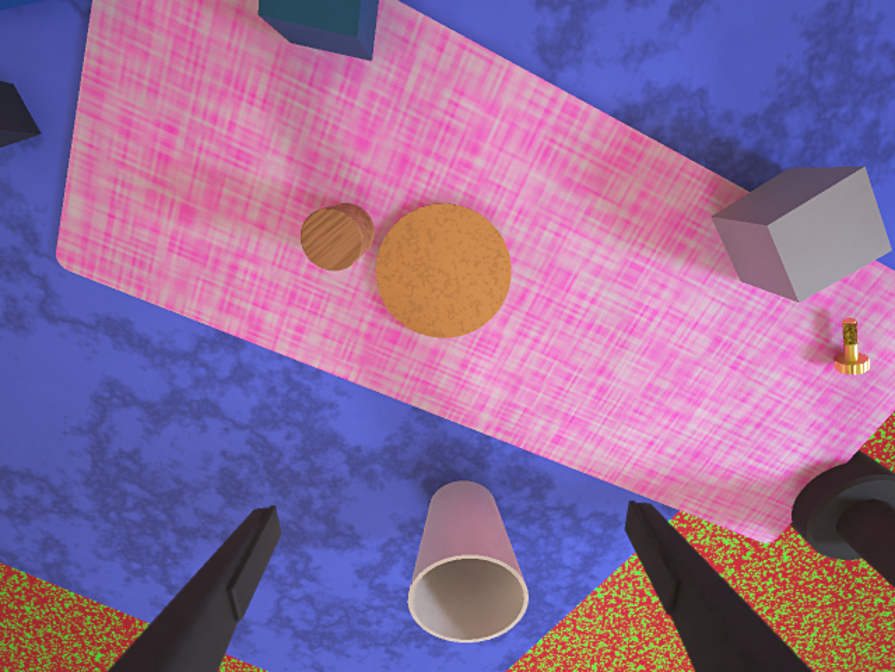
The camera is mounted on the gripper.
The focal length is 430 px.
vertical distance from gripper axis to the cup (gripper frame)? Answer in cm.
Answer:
down: 23 cm
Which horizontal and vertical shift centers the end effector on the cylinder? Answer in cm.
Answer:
left: 6 cm, up: 4 cm
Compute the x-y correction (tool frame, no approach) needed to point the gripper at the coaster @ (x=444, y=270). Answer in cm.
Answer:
left: 0 cm, up: 1 cm
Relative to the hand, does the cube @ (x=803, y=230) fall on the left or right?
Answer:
right
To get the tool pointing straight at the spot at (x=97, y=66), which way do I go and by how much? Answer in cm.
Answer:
left: 21 cm, up: 13 cm
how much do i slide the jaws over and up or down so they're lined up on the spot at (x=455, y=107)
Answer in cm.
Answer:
right: 0 cm, up: 11 cm
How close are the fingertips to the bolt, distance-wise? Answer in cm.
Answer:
36 cm
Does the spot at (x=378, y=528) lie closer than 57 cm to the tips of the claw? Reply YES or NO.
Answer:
YES
